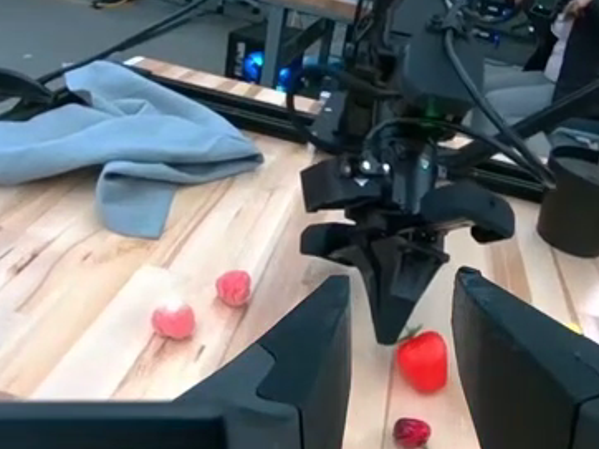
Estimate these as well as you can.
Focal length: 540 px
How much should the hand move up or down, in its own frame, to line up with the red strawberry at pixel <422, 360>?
18.7 centimetres down
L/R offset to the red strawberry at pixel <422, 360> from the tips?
4.2 centimetres to the right
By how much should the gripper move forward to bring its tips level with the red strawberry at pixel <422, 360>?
23.3 centimetres
